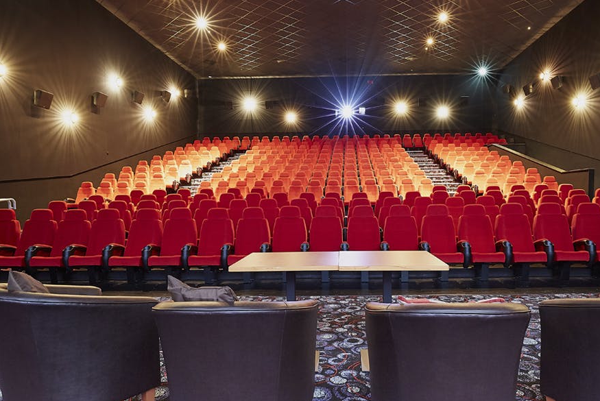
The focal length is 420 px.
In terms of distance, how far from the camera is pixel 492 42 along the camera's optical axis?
11.1 m

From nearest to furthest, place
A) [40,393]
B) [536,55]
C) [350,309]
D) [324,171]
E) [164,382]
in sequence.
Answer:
[40,393]
[164,382]
[350,309]
[324,171]
[536,55]

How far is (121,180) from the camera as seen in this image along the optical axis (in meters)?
8.36

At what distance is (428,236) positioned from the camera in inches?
160

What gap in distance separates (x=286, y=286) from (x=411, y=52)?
10746 mm

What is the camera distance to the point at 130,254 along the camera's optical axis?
169 inches

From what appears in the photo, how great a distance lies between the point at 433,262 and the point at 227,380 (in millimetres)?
1464

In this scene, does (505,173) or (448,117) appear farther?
(448,117)

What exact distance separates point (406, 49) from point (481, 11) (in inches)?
108

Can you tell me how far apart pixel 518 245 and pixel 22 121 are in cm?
753

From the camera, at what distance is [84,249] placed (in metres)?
4.44

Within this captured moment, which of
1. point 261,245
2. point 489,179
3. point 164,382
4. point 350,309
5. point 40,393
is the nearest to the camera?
point 40,393

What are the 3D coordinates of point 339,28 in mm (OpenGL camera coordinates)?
(974, 4091, -10238)

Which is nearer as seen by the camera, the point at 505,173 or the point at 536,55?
the point at 505,173

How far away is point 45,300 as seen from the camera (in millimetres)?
1542

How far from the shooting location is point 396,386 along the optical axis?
1322 millimetres

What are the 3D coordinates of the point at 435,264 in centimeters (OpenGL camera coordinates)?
(75, -36, -228)

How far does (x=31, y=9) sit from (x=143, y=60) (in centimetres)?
359

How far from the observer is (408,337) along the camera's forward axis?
1.26 m

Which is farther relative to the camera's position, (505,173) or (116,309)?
(505,173)

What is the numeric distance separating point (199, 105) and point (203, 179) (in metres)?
5.57

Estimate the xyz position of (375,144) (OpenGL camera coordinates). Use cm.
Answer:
(215, 155, -1182)

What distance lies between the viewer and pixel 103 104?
9256 millimetres
